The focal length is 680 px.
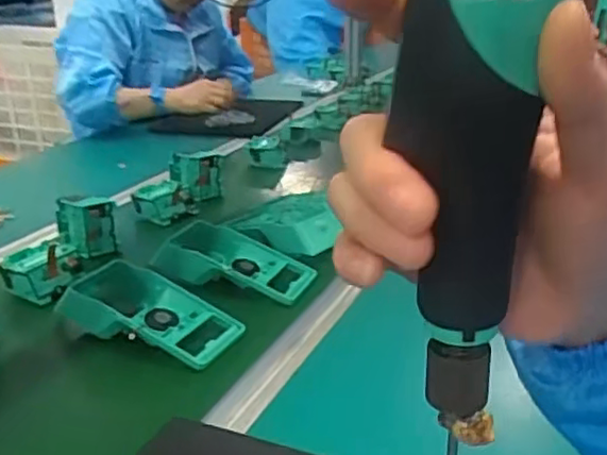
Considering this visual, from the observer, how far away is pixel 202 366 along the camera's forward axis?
667 mm

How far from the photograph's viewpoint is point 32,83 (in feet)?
7.143

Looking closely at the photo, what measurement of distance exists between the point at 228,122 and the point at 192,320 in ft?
2.742

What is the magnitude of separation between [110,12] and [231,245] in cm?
77.3

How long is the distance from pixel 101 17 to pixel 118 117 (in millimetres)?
202

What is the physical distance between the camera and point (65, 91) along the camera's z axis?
1.389m

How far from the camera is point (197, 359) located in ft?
2.184

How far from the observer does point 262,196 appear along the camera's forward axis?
1153 mm

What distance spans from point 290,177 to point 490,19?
109.3 centimetres

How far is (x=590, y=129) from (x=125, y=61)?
138.8 cm

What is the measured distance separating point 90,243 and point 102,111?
57.1cm

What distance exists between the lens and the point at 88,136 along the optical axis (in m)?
1.486

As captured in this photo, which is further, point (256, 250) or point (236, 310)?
point (256, 250)

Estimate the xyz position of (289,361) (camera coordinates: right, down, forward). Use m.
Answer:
(-0.013, 0.130, 0.665)

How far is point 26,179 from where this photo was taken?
1331mm

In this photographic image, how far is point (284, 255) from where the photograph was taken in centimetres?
85.4

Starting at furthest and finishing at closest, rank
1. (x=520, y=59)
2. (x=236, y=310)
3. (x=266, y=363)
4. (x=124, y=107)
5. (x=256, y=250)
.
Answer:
(x=124, y=107)
(x=256, y=250)
(x=236, y=310)
(x=266, y=363)
(x=520, y=59)

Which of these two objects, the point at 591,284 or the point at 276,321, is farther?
the point at 276,321

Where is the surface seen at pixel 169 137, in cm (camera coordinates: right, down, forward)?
(-27.9, -18.8, 146.2)

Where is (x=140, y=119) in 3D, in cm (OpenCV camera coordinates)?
(-33.4, -22.3, 144.7)

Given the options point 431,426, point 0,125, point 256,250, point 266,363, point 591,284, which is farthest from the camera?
point 0,125

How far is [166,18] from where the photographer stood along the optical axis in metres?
1.508

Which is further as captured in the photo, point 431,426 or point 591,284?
point 431,426
